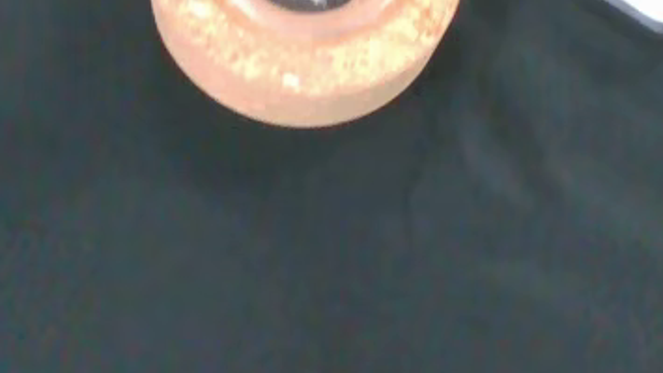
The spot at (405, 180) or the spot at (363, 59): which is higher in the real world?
The spot at (363, 59) is higher.

